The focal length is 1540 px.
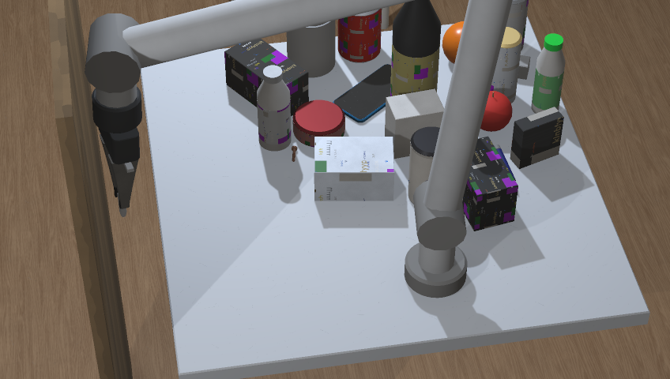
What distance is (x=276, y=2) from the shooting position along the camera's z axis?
1.911m

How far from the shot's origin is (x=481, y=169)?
2.350 meters

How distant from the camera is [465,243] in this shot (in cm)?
234.8

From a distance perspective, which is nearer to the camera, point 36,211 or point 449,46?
point 449,46

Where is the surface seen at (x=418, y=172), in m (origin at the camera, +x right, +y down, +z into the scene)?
(0.127, -0.026, 2.347)

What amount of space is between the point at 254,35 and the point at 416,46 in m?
0.530

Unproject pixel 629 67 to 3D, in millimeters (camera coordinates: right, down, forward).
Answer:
(751, -311, 3932)

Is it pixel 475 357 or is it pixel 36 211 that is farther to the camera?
pixel 36 211

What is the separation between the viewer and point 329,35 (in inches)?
101.27

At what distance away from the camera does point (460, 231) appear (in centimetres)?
217.8

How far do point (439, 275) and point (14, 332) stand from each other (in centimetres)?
136.3

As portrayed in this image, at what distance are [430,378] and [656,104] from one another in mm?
1047

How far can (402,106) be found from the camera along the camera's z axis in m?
2.438

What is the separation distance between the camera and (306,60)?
259.2cm

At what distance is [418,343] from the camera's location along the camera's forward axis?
7.260 ft

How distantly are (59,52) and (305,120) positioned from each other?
687mm
